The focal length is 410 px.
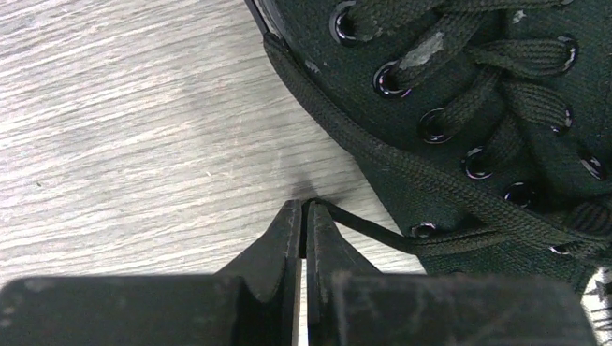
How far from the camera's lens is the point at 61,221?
16.7cm

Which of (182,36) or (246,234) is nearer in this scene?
(182,36)

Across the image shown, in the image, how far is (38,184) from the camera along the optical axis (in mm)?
160

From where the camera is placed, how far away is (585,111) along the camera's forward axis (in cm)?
9.7

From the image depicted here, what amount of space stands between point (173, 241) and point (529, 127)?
134 mm

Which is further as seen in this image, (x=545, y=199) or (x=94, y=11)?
(x=94, y=11)

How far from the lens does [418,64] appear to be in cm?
8.8

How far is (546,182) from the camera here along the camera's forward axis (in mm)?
104

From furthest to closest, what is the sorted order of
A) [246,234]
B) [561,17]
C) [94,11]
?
[246,234], [94,11], [561,17]

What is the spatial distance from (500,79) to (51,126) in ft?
0.494

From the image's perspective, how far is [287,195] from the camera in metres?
0.151

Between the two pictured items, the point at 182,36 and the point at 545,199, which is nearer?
the point at 545,199

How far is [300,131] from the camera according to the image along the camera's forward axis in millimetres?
140

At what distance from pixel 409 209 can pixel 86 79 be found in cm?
11.7

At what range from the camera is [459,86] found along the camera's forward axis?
0.094 metres

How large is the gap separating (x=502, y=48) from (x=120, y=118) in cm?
12.4

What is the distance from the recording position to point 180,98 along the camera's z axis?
0.459 feet

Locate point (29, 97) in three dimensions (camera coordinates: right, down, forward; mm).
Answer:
(-100, -27, 145)

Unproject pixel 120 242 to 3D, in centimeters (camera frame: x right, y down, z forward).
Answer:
(-7.7, 2.9, 16.8)

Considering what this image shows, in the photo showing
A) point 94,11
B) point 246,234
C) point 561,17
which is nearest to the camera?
point 561,17

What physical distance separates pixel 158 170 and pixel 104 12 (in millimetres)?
57

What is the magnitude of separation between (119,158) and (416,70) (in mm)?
115

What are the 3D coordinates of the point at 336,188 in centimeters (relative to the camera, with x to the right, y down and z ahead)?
(1.1, 0.6, 14.8)
